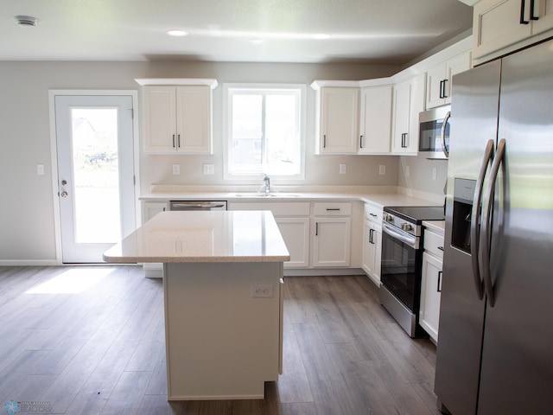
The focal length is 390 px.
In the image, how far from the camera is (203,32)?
341 centimetres

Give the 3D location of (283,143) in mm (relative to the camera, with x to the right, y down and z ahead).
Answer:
(90, -775, 4785)

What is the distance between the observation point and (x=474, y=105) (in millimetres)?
1721

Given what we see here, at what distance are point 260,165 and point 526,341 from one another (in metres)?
3.68

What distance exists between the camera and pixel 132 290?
3855 mm

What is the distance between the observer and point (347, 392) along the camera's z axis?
2219 mm

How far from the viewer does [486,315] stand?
5.38ft

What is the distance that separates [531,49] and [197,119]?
11.2 feet

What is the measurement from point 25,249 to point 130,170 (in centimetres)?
161

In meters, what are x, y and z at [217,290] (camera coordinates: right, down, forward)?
(-0.31, 0.44, 2.05)

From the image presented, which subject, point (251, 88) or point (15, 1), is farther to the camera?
point (251, 88)

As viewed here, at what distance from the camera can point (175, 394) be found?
212 cm

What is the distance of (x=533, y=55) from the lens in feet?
4.56

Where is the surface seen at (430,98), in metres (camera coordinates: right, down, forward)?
(1.30, -0.91, 3.30)

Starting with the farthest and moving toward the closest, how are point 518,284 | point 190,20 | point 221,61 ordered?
point 221,61
point 190,20
point 518,284

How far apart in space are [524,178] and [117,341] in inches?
106

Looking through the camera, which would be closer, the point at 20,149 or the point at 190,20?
the point at 190,20

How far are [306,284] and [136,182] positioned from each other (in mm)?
2330

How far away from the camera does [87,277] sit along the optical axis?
14.0ft

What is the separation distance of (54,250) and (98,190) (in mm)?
923

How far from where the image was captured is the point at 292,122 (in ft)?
15.6

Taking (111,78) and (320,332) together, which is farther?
(111,78)

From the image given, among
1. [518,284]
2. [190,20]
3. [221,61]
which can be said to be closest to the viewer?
[518,284]
